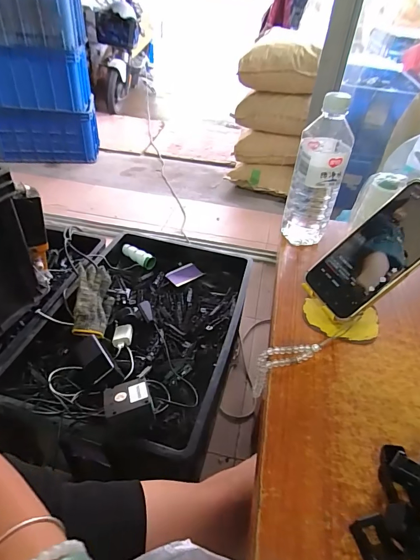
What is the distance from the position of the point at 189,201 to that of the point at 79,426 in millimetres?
1478

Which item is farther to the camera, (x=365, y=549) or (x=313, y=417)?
(x=313, y=417)

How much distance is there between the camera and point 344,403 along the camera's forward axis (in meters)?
0.355

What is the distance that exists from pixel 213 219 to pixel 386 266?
1443 mm

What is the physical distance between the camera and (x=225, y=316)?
2.986 ft

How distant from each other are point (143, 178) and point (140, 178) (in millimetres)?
17

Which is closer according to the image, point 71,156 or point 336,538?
point 336,538

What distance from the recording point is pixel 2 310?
0.748 m

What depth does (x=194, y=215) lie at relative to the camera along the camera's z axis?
1.822 meters

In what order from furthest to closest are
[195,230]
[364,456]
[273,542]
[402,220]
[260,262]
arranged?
[195,230] > [260,262] > [402,220] > [364,456] > [273,542]

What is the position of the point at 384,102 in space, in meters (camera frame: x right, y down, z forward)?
(0.842, -0.856, 1.704)

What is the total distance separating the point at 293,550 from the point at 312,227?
1.391 ft

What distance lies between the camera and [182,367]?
766mm

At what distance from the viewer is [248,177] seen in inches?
79.78

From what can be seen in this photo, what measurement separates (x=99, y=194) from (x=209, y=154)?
3.045 ft

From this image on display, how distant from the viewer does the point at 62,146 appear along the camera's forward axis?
212.6 centimetres

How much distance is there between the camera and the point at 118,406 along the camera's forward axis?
0.596m

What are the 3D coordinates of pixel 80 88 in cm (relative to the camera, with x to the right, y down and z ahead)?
(-73.4, -108.9, 201.4)

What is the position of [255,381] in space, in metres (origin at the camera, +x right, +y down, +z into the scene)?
(0.133, 0.299, 1.044)

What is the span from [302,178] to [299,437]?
34.6 centimetres

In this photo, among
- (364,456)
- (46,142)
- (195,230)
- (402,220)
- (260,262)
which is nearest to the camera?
(364,456)

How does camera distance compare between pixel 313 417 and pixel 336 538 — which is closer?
pixel 336 538

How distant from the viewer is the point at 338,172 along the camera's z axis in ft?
1.595
